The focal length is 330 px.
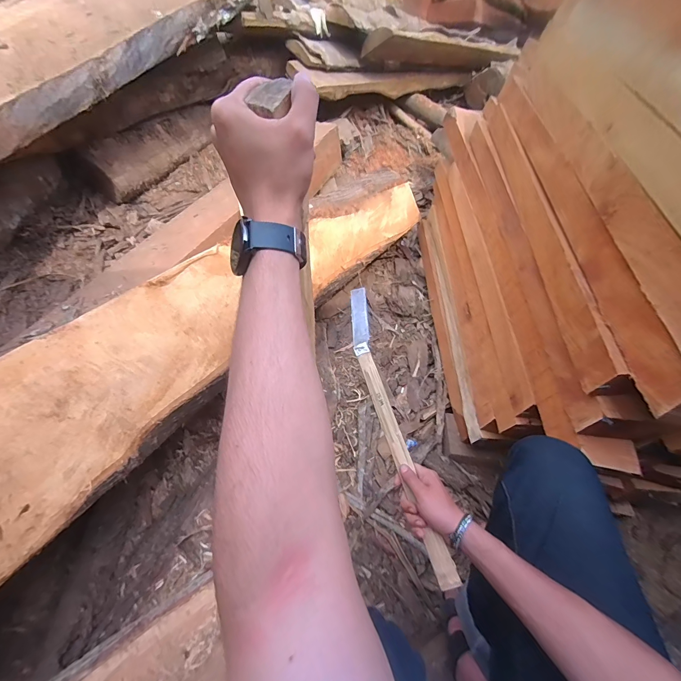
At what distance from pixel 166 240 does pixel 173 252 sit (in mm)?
99

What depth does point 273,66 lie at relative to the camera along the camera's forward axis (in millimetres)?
1596

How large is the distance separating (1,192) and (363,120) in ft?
5.561

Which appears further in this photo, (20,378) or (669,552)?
(669,552)

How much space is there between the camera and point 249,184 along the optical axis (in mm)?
263

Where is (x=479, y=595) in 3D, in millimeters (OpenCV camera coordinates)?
(236, 433, 566)

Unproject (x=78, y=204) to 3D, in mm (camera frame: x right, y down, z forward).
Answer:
(-949, -490, 1203)

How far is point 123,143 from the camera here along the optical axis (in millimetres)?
1239

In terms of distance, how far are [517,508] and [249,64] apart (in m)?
2.023

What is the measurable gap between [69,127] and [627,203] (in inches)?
61.44

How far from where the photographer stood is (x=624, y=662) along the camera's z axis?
33.6 centimetres

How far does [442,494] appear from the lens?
0.493m

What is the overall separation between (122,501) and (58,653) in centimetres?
25.8

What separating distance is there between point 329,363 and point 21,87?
3.367ft

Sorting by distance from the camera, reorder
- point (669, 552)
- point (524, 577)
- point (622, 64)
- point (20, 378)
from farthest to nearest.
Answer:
point (669, 552)
point (622, 64)
point (20, 378)
point (524, 577)

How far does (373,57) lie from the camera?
177.9cm

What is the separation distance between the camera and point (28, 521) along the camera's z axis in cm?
51.3

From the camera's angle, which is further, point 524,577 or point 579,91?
point 579,91

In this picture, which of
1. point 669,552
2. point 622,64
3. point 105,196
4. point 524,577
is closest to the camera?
point 524,577

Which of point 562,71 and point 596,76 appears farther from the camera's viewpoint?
point 562,71

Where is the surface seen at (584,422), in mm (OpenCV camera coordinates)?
(392, 132, 535)

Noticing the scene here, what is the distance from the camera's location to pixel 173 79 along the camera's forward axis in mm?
1320

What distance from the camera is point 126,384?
623 millimetres
